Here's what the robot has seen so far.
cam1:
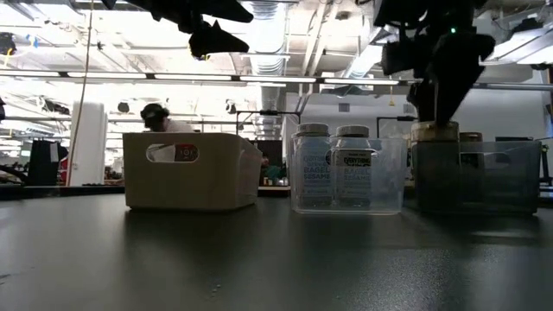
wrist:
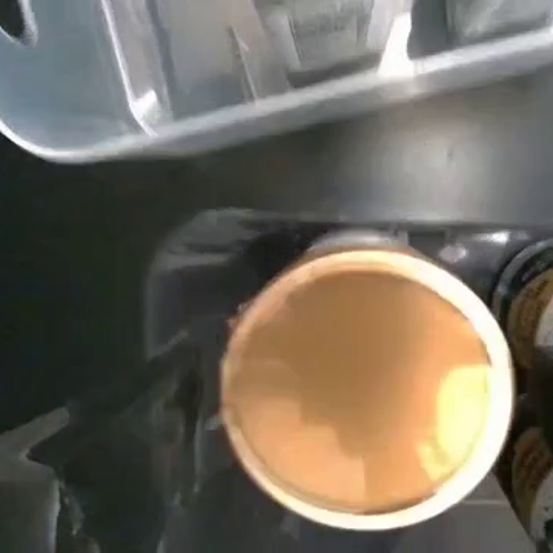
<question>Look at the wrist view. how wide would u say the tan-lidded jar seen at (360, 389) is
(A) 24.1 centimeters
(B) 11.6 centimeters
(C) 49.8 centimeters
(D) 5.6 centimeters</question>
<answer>D</answer>
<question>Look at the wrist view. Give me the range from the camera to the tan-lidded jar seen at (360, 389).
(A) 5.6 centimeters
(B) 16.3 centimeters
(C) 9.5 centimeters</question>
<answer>C</answer>
